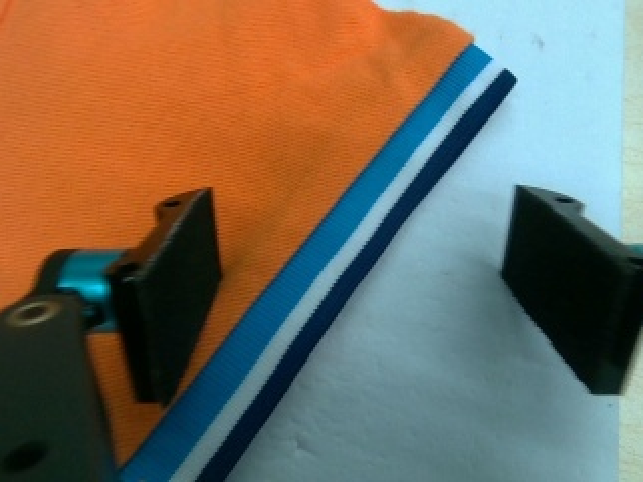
From where the picture was taken, the blue-and-white striped cuff seen at <344, 292> is about 10.1 cm away.
Straight-line distance, the spot at <619, 225> to the blue-and-white striped cuff seen at <344, 292>: 7.2 cm.
The actual distance between the spot at <362, 217> and the spot at <555, 207> is close to 4.1 cm.
